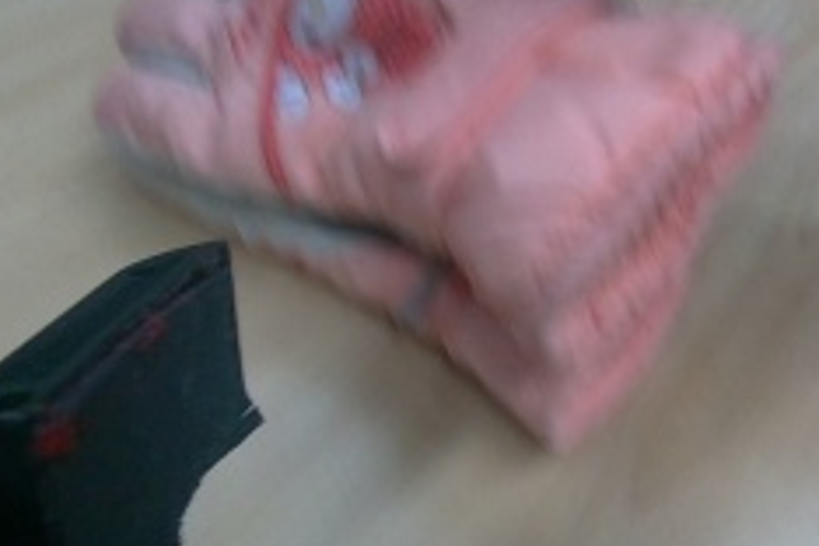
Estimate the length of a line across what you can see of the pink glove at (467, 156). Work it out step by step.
Physical size ≈ 18.3 cm
Edges: (134, 1), (686, 258)
Size in the image = √((686 - 134)² + (258 - 1)²) = 609 px
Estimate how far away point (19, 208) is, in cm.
25.0
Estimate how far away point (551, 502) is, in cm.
20.1
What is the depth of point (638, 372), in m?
0.229
